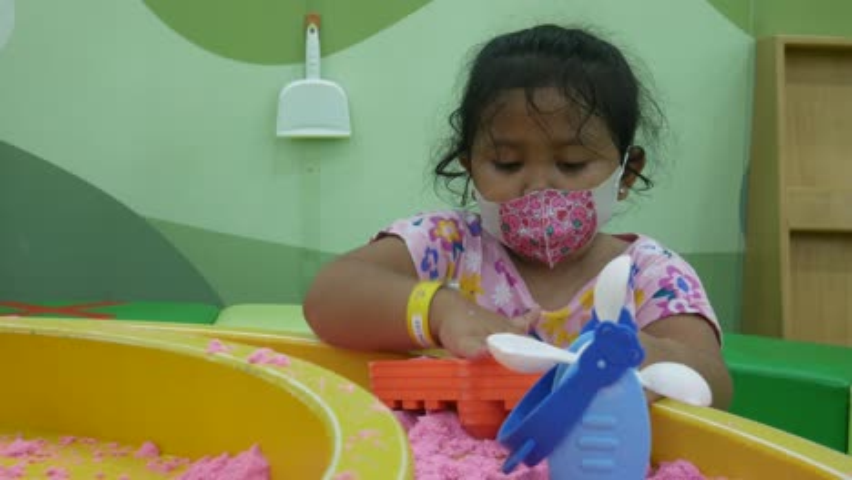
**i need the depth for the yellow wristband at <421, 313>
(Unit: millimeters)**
Maybe 1322 millimeters.

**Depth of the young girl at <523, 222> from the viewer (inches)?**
The depth is 58.5 inches.

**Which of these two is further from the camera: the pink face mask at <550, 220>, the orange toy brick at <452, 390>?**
It's the pink face mask.

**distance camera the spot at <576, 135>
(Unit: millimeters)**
It's roughly 1466 millimeters from the lens.

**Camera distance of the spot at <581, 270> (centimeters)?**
The spot at <581, 270> sits about 157.4 centimeters away.

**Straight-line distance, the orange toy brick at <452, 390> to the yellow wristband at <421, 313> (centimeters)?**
They're about 15.4 centimeters apart.

